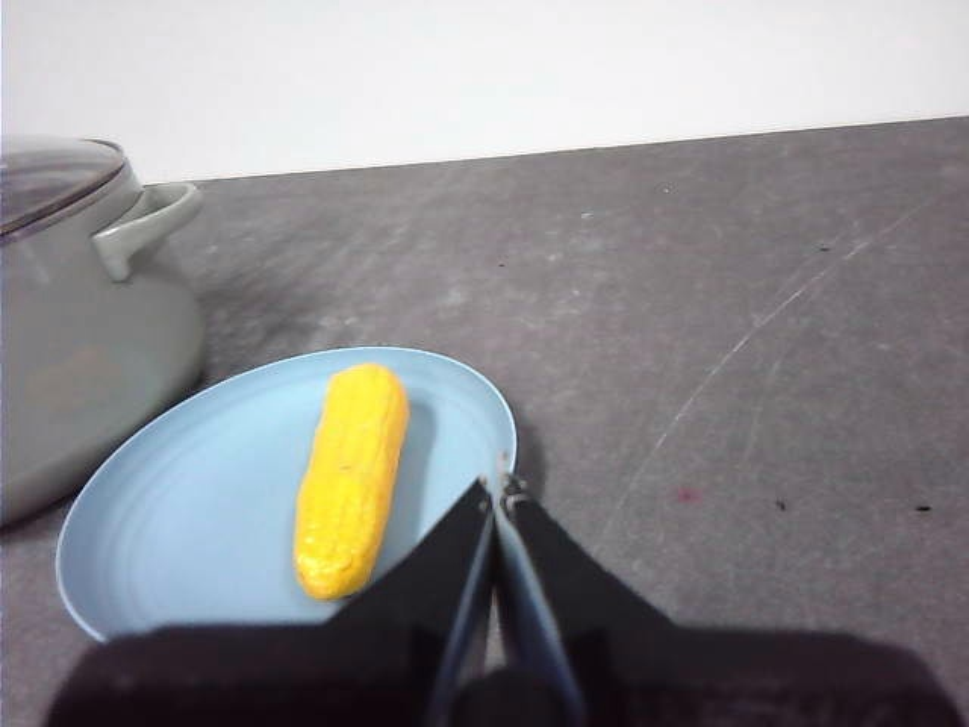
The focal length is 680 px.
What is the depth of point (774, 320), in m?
0.396
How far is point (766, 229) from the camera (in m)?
0.501
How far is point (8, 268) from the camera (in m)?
0.287
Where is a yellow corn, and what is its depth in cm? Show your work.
Pixel: (344, 499)
Edges: (306, 472), (392, 491)
Apparent size = √((392 - 306)² + (491 - 472)²) = 88 px
Physical size ≈ 3.6 cm
Depth = focal length × physical size / apparent size = 680 × 3.6 / 88 = 27.8 cm
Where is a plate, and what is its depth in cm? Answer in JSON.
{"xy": [176, 536], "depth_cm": 30.4}
